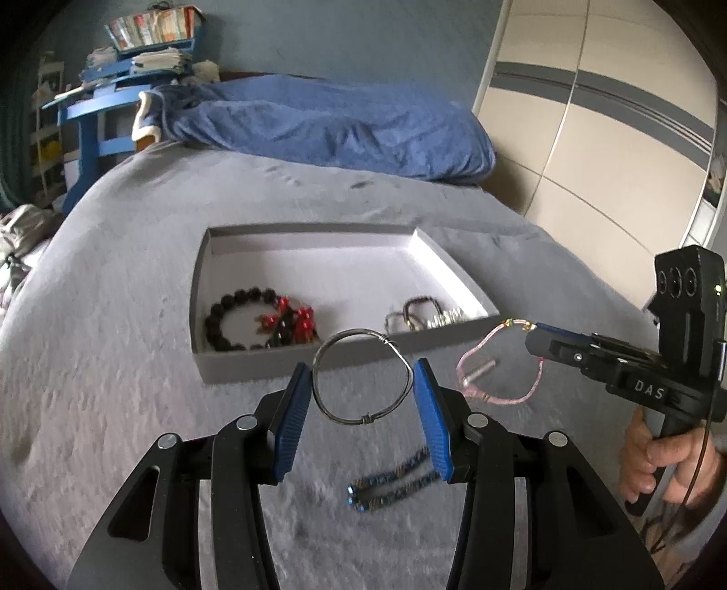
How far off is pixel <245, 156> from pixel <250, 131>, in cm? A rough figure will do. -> 12cm.
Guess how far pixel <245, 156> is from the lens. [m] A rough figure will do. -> 0.73m.
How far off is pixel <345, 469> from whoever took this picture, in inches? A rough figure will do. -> 6in.
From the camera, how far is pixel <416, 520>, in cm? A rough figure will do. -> 13cm.
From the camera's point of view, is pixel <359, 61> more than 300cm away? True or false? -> False.
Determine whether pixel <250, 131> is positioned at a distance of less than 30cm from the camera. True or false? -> False.
